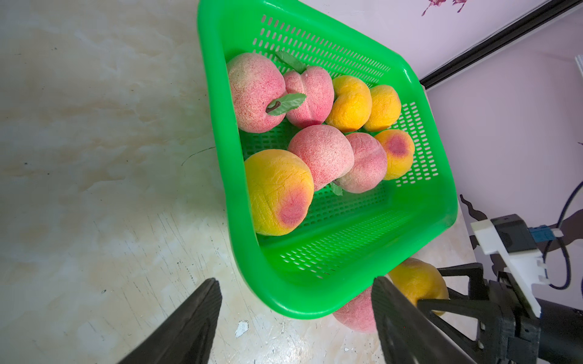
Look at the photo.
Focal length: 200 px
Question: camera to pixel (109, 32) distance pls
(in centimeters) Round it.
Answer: 19 cm

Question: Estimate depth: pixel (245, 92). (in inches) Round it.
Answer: 7 in

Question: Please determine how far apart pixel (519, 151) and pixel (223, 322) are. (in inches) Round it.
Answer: 31 in

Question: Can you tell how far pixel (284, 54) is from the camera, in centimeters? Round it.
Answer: 23 cm

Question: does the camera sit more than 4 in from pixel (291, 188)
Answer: yes

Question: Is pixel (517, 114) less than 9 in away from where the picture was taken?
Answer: no

